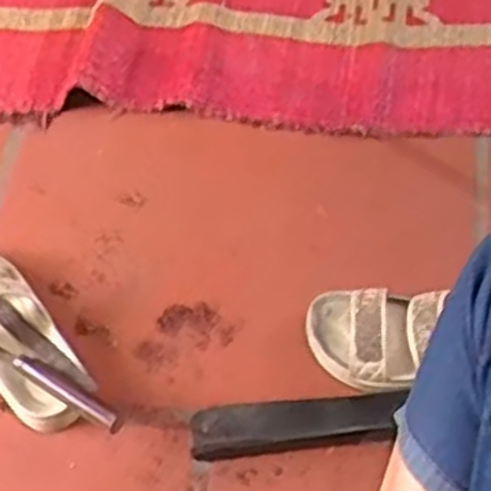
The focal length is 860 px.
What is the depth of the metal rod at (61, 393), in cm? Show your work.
Edges: (15, 357), (119, 427)
True size ≈ 11.1 cm
Size in pixels = √((119 - 15)² + (427 - 357)²) = 125 px
Distance from the camera = focal length · true size / size in pixels = 860 · 11.1 / 125 = 76.4 cm
